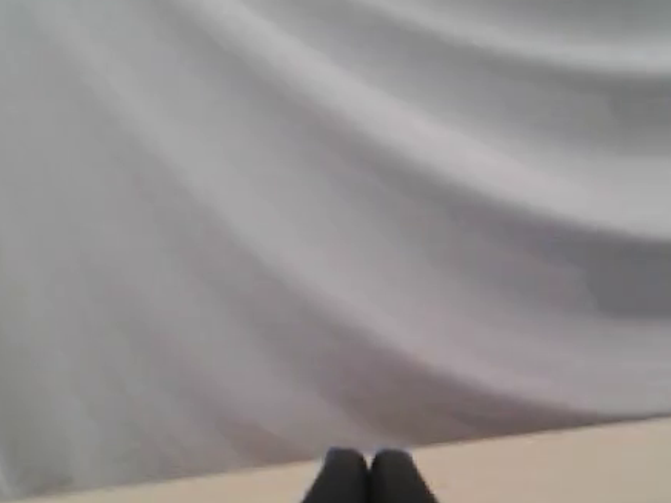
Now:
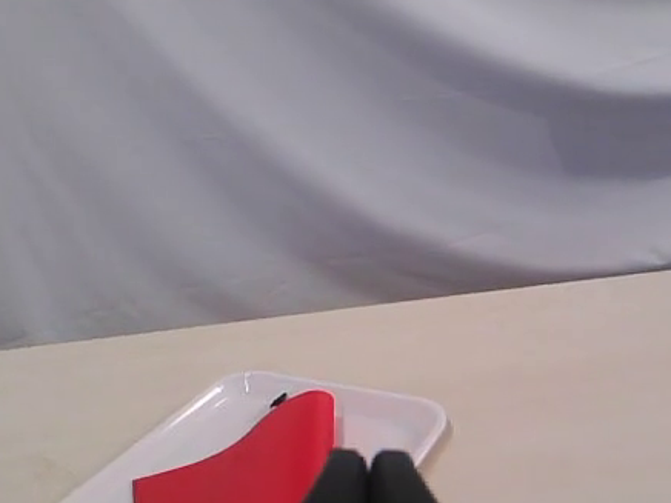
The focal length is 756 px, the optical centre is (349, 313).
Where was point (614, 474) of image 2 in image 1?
out of view
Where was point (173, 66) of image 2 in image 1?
[222, 222]
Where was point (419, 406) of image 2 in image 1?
out of view
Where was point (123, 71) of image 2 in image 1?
[176, 227]
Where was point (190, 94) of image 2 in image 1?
[237, 246]
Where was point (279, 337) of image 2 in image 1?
hidden
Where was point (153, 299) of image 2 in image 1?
[195, 442]
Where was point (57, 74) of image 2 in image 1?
[115, 231]
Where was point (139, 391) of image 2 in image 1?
out of view
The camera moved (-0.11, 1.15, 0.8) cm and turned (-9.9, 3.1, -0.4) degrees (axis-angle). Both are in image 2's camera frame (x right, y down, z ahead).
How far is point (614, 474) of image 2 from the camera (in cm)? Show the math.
Same point in image 1: out of view, so can't triangulate
Estimated depth ≈ 45.4 cm
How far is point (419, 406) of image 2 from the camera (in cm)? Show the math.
Same point in image 1: out of view, so can't triangulate
Estimated depth ≈ 53.1 cm
